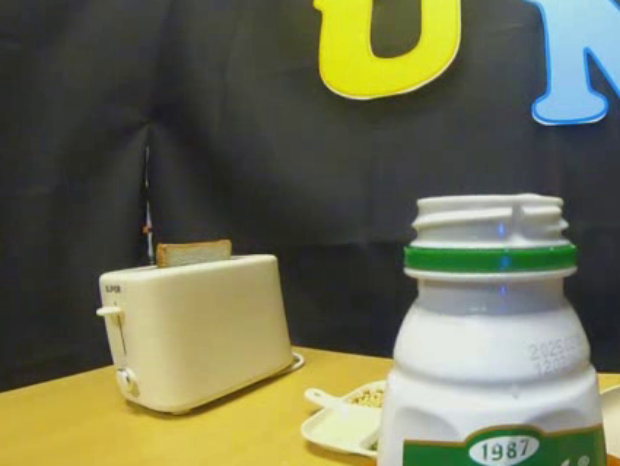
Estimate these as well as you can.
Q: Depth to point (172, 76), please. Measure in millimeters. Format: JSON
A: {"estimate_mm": 1094}
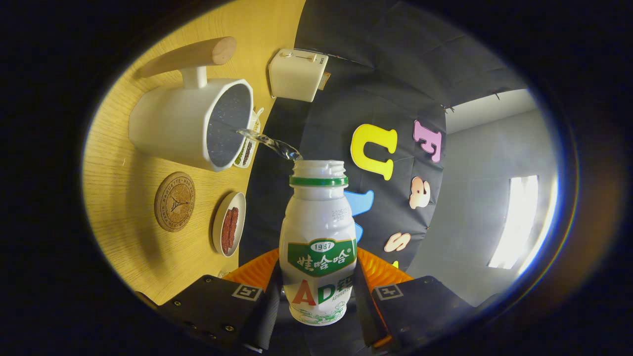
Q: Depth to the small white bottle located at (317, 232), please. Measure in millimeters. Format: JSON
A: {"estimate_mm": 94}
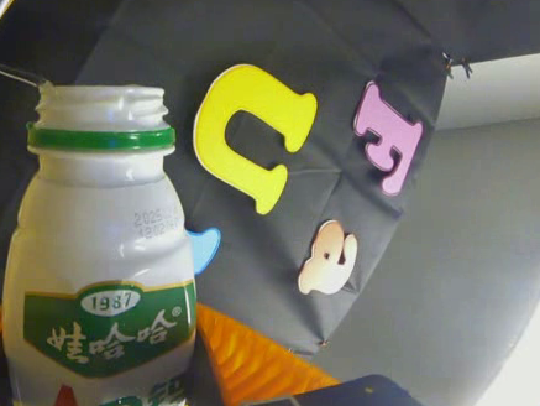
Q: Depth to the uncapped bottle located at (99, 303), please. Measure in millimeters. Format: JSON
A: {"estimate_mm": 90}
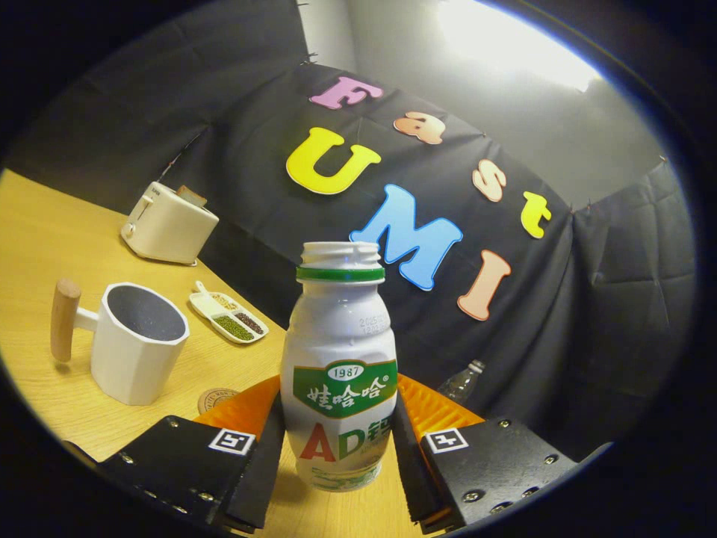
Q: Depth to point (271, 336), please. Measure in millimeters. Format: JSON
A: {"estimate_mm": 440}
